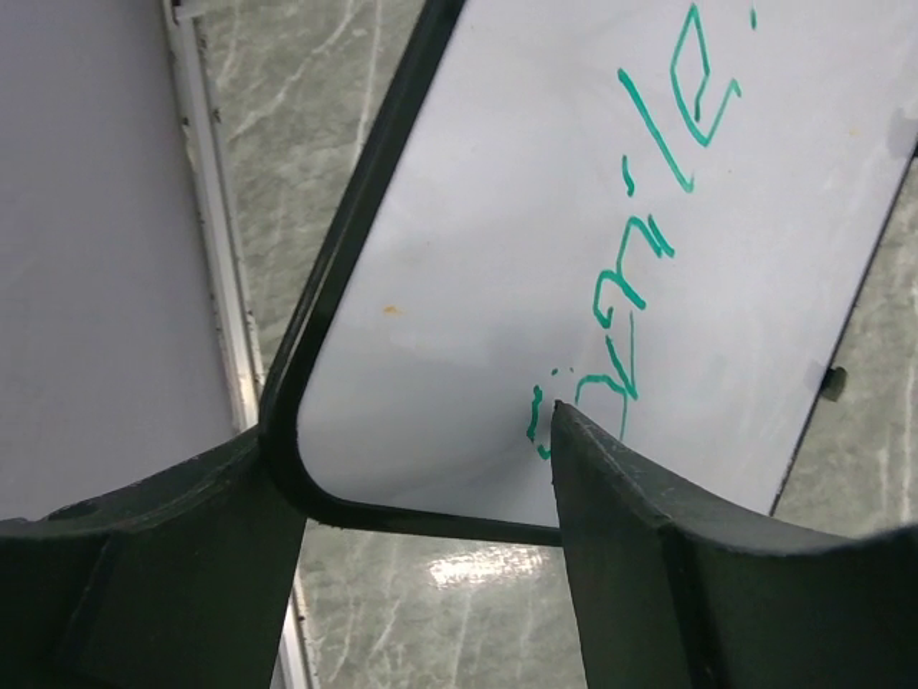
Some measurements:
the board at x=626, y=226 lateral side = right
